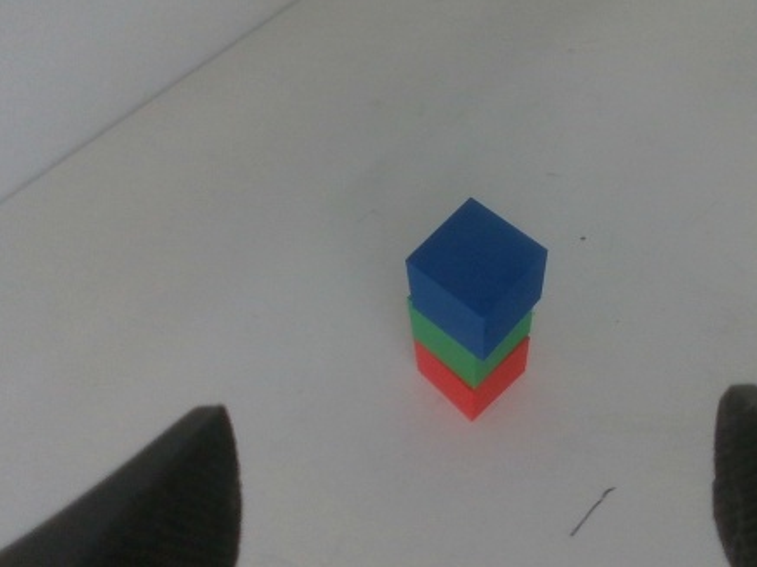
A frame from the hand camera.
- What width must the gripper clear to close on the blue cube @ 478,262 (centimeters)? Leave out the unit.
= 6.2
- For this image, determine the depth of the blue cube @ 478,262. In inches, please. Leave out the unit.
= 14.9
